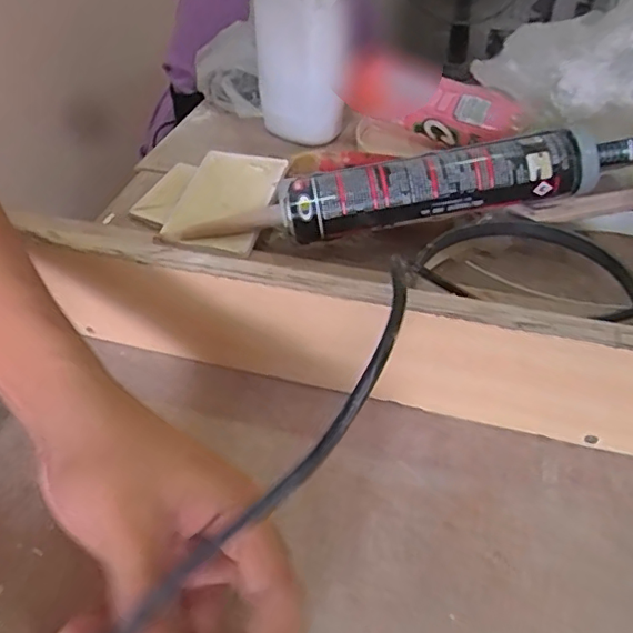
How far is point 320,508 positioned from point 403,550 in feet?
0.167

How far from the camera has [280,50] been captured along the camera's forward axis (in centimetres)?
62.1

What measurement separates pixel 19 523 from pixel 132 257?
0.166m

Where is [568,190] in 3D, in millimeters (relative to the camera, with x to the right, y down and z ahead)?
(191, -96, 484)

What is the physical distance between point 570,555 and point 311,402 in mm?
173

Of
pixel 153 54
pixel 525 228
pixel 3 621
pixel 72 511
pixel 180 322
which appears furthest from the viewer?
pixel 153 54

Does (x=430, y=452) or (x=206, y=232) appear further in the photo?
(x=206, y=232)

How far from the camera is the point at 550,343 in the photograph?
340mm

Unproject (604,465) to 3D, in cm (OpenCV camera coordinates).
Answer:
(17.0, 8.8, 38.1)

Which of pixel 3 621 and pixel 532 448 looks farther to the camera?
pixel 532 448

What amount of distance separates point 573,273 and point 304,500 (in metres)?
0.281

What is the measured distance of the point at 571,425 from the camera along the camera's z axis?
37.8cm

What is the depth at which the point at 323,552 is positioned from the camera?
34.7 centimetres

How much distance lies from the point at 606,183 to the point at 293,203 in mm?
251

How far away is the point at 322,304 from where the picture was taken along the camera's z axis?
0.371 metres

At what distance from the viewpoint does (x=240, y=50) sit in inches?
27.75

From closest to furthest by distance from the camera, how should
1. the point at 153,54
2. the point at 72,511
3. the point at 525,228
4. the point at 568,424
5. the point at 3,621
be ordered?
1. the point at 72,511
2. the point at 3,621
3. the point at 568,424
4. the point at 525,228
5. the point at 153,54

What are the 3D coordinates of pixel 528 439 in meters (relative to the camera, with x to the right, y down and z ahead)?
(0.129, 0.075, 0.393)

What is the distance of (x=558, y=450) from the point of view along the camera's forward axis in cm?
38.7

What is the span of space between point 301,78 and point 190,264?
325mm

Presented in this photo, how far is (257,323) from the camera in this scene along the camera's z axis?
1.319 feet

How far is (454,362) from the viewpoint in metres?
0.375

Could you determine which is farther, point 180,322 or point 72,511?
point 180,322
